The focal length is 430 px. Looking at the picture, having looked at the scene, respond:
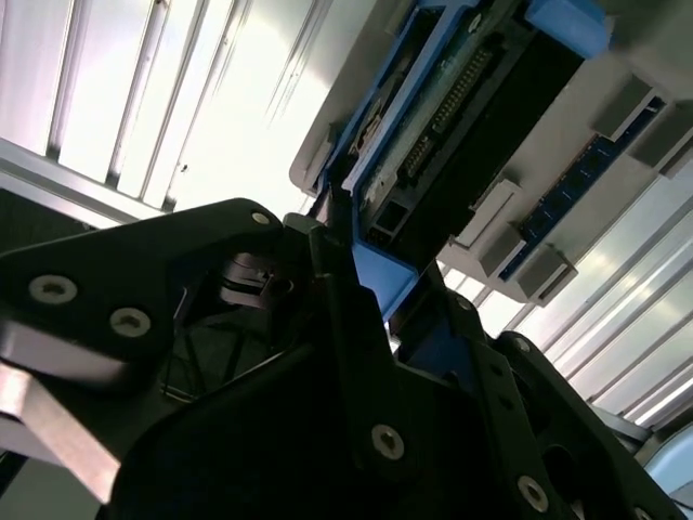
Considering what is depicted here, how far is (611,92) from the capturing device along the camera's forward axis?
25.3 cm

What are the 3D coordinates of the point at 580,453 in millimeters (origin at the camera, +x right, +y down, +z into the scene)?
(50, 42, 91)

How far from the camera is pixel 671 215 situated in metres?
0.300

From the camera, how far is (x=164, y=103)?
0.268 m

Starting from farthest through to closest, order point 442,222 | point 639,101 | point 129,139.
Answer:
1. point 129,139
2. point 639,101
3. point 442,222

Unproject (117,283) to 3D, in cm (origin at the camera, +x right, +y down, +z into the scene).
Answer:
(-3.7, 0.4, 7.0)

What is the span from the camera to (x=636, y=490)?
8.1 cm

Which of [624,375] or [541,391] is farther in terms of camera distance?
[624,375]

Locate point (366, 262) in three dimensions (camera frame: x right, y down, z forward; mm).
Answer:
(6, 1, 119)

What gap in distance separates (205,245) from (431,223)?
5.8 cm

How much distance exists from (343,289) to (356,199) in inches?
2.22

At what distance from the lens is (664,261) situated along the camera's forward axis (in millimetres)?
319

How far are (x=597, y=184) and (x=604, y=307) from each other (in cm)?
11.3

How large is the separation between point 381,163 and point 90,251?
86 millimetres

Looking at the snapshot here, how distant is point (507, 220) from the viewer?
29.5cm

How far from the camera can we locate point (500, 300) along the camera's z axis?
1.115 feet

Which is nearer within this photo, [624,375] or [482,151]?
[482,151]

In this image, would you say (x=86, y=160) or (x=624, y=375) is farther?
(x=624, y=375)

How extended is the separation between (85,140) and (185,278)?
0.251 meters

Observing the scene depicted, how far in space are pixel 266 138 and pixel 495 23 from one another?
0.204 m

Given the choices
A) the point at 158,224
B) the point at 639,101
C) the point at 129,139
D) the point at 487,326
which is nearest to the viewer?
the point at 158,224

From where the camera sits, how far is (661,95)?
23.2cm

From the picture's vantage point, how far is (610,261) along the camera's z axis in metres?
0.320
